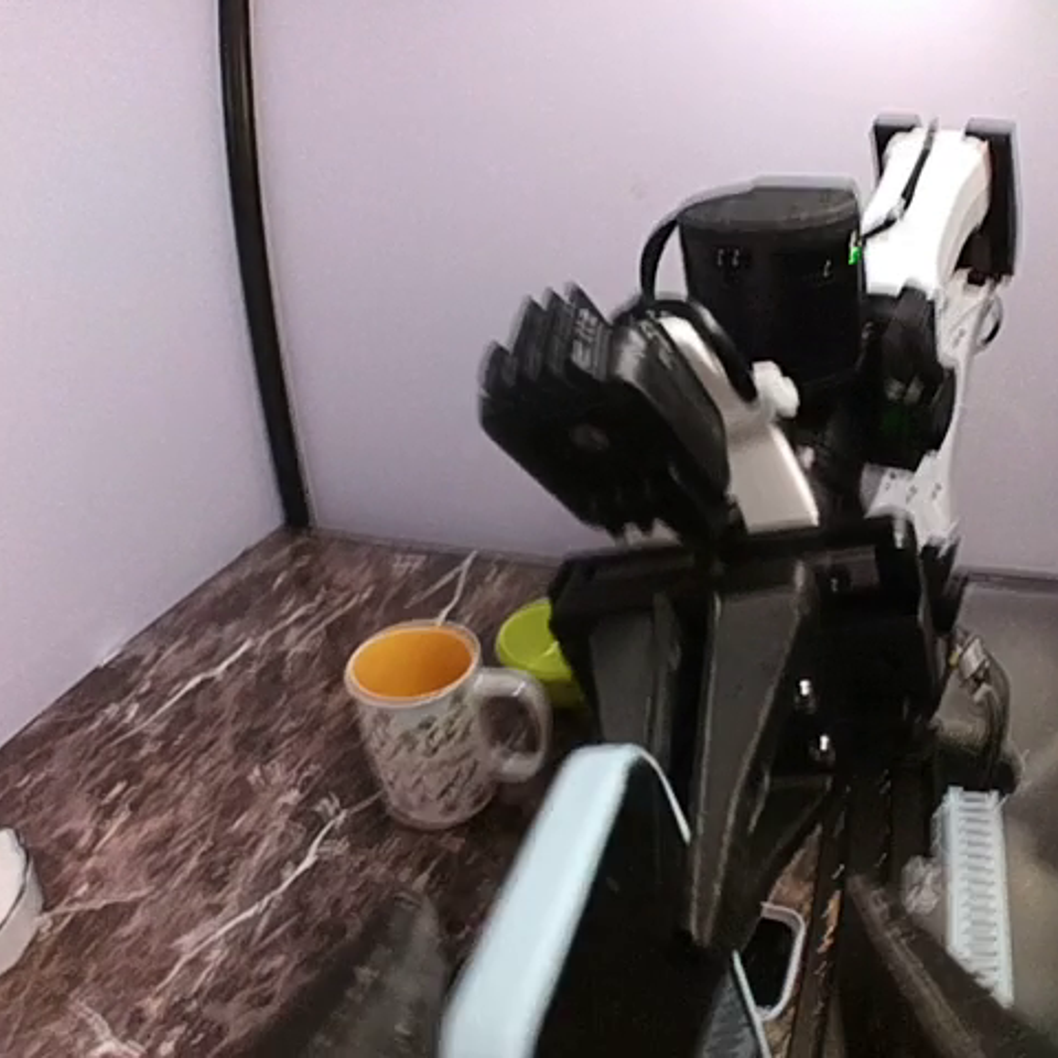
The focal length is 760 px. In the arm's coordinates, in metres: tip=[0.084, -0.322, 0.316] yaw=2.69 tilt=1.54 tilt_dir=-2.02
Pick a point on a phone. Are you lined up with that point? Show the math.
Phone: pixel (585, 968)
Where the gripper would land, going straight down: (642, 1020)
Error right in the picture ≈ -0.009 m
Error up in the picture ≈ -0.001 m
Picture right, in the arm's axes = (cos(yaw), sin(yaw)) = (cos(2.69), sin(2.69)) = (-0.900, 0.436)
Picture up, in the arm's axes = (-sin(yaw), cos(yaw)) = (-0.436, -0.900)
Move = error right × picture right + error up × picture up = -0.009 × (-0.900, 0.436) + (-0.001) × (-0.436, -0.900) = (0.009, -0.003) m
Goal = tip + move = (0.084, -0.322) + (0.009, -0.003) = (0.093, -0.325) m
Distance to move = √(0.009² + (-0.003)²) = 0.009 m
Lined up (within 0.02 m)? 0.009 < 0.02, so yes
